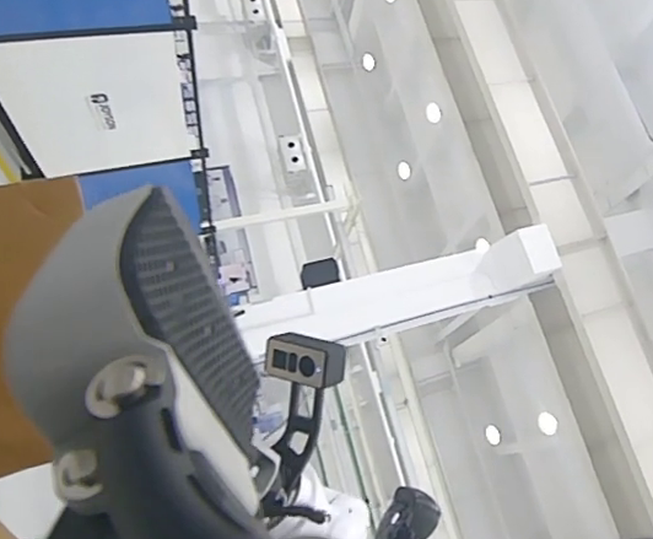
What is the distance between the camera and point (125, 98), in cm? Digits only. 360.5
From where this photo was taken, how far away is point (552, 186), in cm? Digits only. 790.3
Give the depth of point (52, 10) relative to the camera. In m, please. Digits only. 2.889
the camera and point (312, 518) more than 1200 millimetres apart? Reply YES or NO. NO
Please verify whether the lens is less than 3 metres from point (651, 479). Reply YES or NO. NO
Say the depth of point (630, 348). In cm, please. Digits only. 746.5
